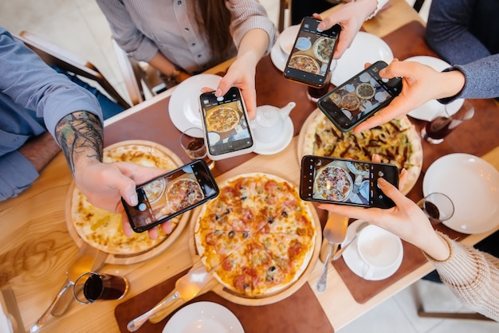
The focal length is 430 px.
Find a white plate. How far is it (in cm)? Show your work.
Pixel: (432, 104)
Endpoints: (430, 56), (434, 118)
Apparent span = sqrt((434 - 430)^2 + (118 - 56)^2) = 62 px
Real span ≈ 14.2 cm
Depth = focal length * real span / apparent span = 430 * 14.2 / 62 = 98.5 cm
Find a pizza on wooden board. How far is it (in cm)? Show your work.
Pixel: (256, 235)
Endpoints: (251, 295), (261, 173)
Apparent span = sqrt((261 - 251)^2 + (295 - 173)^2) = 122 px
Real span ≈ 26.9 cm
Depth = focal length * real span / apparent span = 430 * 26.9 / 122 = 94.8 cm
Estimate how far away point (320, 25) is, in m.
0.94
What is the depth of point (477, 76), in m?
0.89
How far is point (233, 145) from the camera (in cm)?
85.2
